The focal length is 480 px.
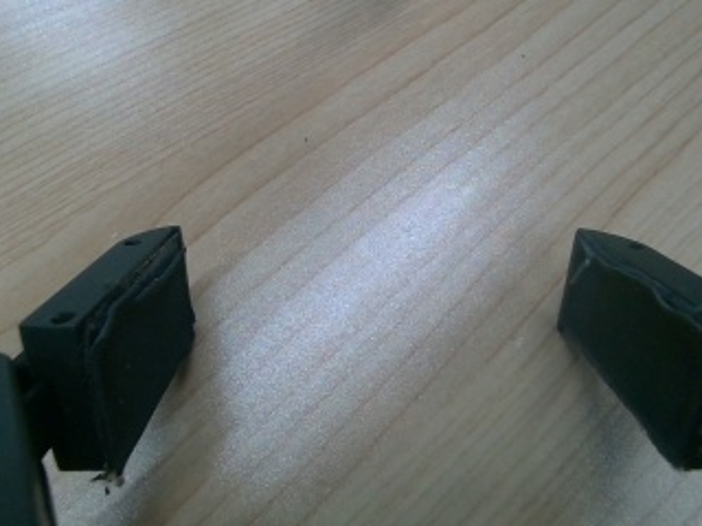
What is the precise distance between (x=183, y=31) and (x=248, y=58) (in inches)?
0.90

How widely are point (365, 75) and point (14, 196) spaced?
0.317 feet

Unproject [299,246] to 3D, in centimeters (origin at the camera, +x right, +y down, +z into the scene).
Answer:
(-1.2, -0.4, 11.2)

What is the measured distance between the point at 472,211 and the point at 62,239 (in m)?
0.099

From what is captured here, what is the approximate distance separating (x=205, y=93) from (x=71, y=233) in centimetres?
5.1

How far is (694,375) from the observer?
0.063 m

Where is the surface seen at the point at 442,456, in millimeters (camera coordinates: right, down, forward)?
(18, 39, 94)

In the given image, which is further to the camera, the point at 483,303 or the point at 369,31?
the point at 369,31

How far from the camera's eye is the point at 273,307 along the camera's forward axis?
106 mm

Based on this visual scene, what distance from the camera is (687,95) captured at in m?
0.136

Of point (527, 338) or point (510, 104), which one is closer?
point (527, 338)

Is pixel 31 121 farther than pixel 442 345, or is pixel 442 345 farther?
pixel 31 121

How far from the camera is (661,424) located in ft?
0.233

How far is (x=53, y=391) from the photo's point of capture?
2.53 inches

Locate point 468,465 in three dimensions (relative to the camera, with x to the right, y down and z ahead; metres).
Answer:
(0.023, 0.040, 0.094)

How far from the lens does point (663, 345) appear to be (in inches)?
2.69

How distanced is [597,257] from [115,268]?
81mm

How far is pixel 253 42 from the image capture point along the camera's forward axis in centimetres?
13.9

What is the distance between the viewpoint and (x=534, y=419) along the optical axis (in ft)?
0.322

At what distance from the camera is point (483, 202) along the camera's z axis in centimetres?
11.9

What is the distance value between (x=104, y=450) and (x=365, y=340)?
5.4 centimetres
